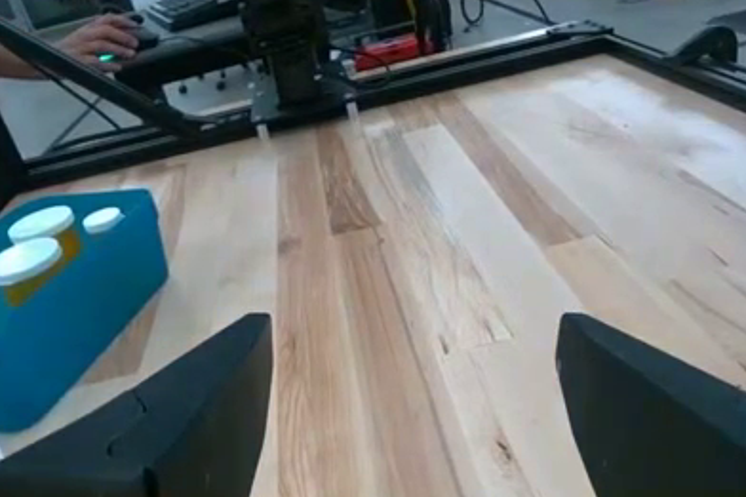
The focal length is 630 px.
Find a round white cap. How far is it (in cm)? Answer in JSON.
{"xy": [48, 221], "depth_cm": 44.0}
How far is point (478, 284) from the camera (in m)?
0.39
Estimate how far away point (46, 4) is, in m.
3.93
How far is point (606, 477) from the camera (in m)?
0.09
